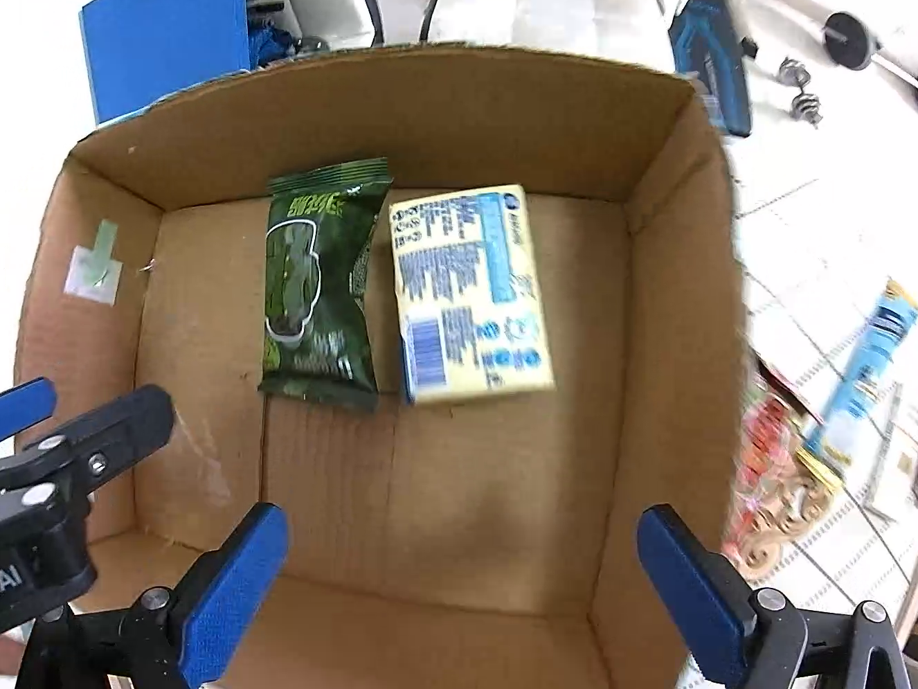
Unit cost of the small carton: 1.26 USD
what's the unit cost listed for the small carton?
The small carton's unit cost is listed as 1.26 USD.
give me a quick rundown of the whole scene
An open cardboard box sits under the gripper with a green packet and a small pale yellow and blue carton inside. To the right, a blue wrapper and some other items lie on a white surface with dark lines. Black gripper parts with blue pads show along the lower edge.
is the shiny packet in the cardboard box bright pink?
no, it's dark green
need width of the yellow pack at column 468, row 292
I'd estimate 60 millimetres.
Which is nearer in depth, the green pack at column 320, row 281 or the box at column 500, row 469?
The green pack, it seems.
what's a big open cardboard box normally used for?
storing or shipping things
